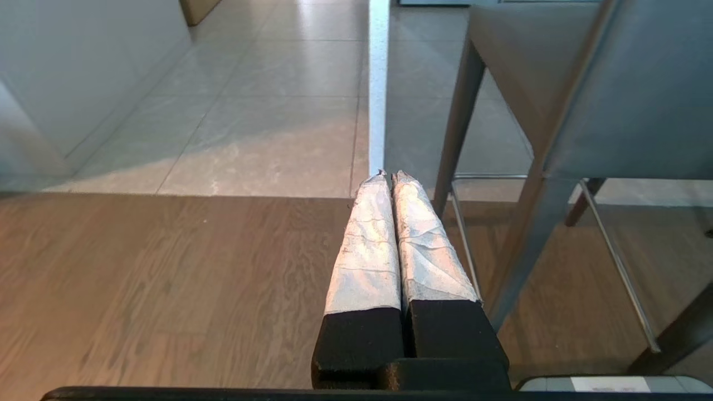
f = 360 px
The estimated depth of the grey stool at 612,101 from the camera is 12.0 inches.
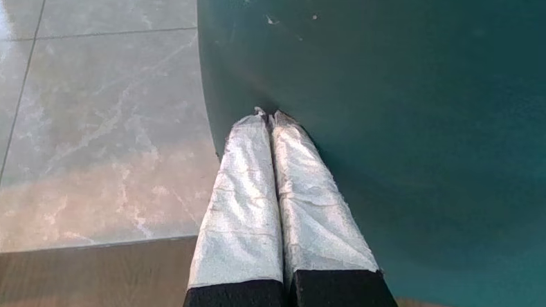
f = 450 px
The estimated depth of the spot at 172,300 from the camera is 27.7 inches.
